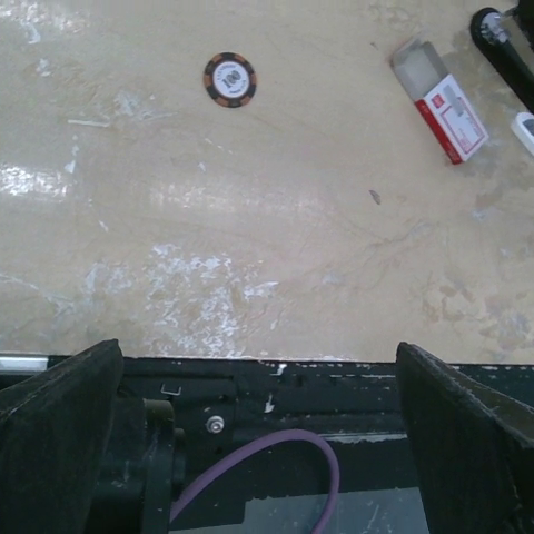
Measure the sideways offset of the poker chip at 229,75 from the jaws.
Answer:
My estimate is 32 millimeters left.
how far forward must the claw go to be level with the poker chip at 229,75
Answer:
262 millimeters from the fingertips.
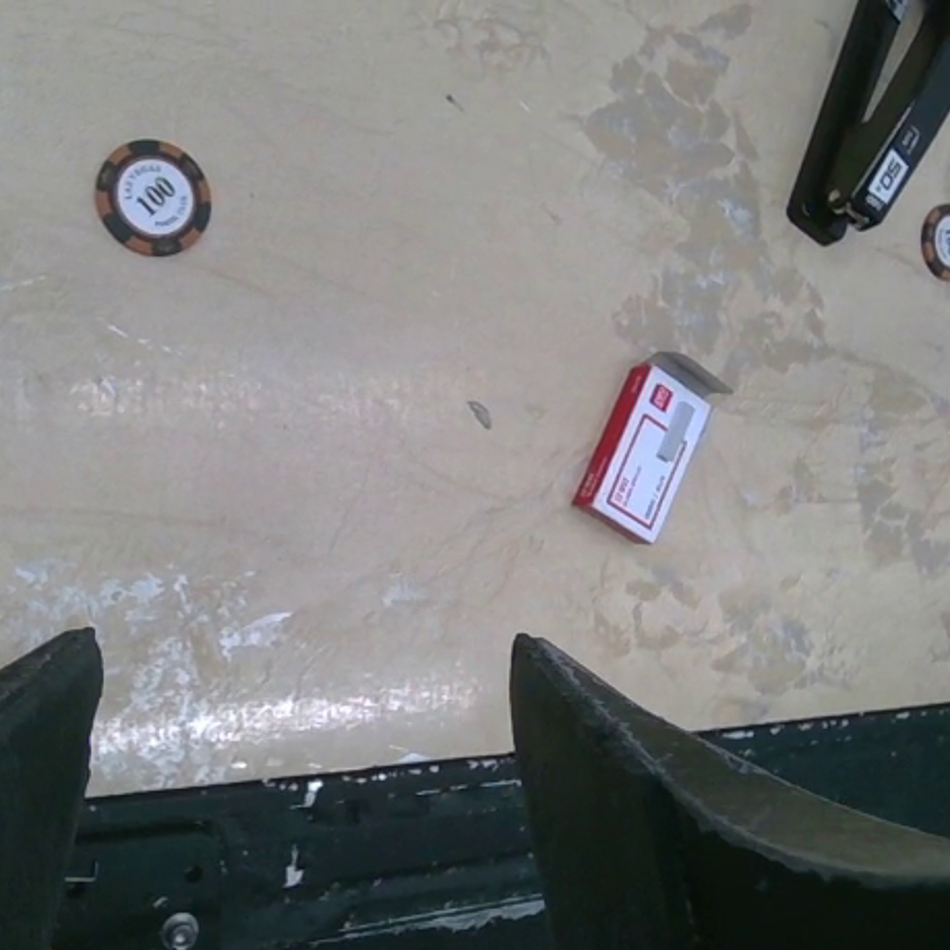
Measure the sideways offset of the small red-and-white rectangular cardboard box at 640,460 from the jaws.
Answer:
My estimate is 130 millimeters right.
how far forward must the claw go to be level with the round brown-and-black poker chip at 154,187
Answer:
207 millimeters from the fingertips.
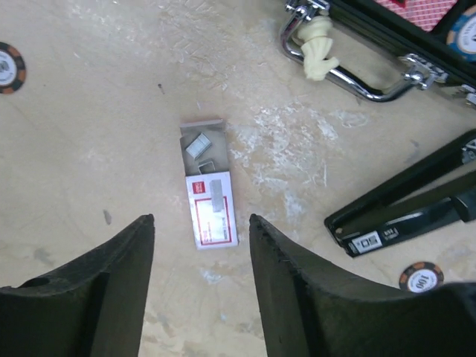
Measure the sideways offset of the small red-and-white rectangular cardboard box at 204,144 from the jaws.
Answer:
My estimate is 4 millimeters right.
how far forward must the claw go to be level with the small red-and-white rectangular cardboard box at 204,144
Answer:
123 millimeters from the fingertips.
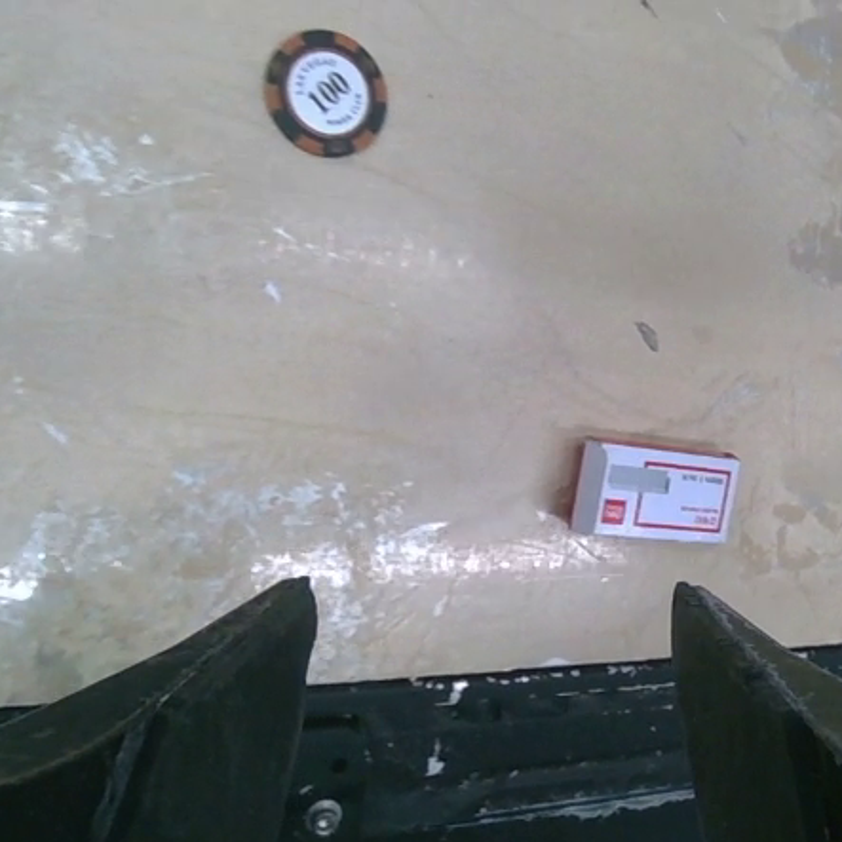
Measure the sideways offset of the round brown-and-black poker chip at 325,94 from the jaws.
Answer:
My estimate is 62 millimeters left.
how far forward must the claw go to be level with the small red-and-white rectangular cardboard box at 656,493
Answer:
131 millimeters from the fingertips.
